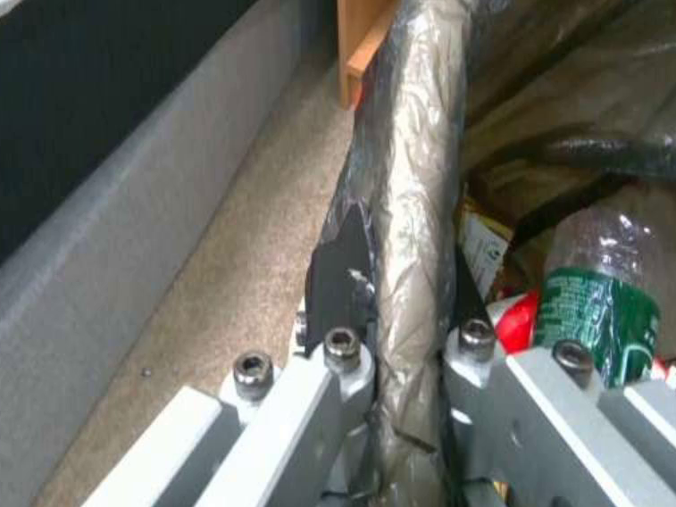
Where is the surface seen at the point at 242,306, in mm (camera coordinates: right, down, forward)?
(-125, 52, 570)

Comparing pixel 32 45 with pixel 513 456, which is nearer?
pixel 513 456

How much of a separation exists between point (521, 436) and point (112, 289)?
47.8 centimetres

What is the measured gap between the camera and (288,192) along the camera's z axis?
2.139 ft

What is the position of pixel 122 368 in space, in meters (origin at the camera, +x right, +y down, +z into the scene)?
(-0.268, 0.107, 0.535)

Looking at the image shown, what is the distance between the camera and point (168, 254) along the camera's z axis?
0.55 meters

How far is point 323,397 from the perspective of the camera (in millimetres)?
84

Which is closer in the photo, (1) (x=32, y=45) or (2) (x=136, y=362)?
(1) (x=32, y=45)

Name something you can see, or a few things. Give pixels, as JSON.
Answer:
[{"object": "green-labelled bottle", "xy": [598, 313]}]

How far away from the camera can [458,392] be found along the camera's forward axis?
0.10 meters

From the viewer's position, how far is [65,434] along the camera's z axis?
478 millimetres

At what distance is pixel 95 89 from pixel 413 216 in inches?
14.89

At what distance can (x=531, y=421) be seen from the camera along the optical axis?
0.257 feet

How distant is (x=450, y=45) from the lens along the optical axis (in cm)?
11.1

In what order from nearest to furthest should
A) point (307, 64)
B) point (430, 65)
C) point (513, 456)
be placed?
point (513, 456) < point (430, 65) < point (307, 64)

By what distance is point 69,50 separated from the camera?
0.34 meters

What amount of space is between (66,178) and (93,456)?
253 millimetres

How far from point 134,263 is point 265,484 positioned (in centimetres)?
47.7
